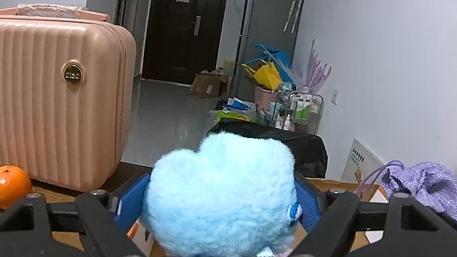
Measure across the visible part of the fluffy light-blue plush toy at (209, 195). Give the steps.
True size ≈ 6.8 cm
Opposite edges: (144, 195), (296, 195)
Size in pixels = 296 − 144 = 152 px
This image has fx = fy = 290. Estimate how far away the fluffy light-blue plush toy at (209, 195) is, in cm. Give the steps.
Distance = focal length × true size ÷ size in pixels = 290 × 6.8 ÷ 152 = 13.0 cm
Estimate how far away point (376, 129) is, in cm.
122.8
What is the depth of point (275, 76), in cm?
251.7
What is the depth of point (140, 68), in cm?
461.1
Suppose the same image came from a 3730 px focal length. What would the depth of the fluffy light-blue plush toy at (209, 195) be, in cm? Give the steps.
Distance = focal length × true size ÷ size in pixels = 3730 × 6.8 ÷ 152 = 166.9 cm
